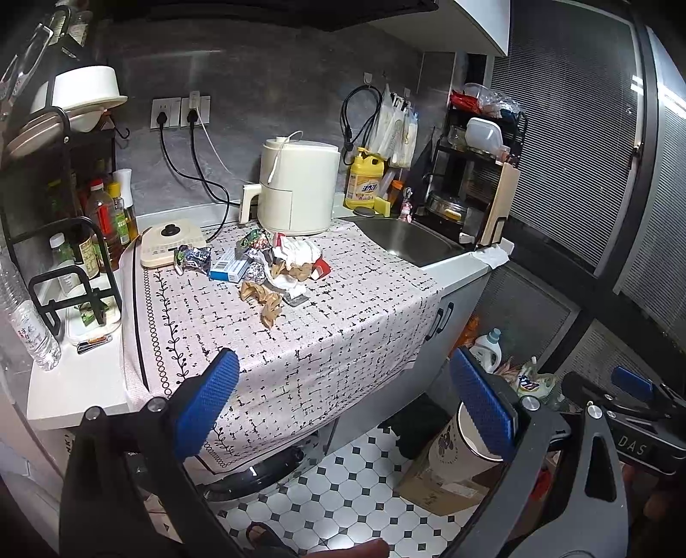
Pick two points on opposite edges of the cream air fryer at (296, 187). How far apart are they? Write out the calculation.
Real span ~ 20.8 cm
Opposite edges: (259, 182), (334, 193)
Apparent span = sqrt((334 - 259)**2 + (193 - 182)**2) = 76 px
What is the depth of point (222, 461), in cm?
35.8
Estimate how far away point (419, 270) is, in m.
0.67
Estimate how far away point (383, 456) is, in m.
1.04
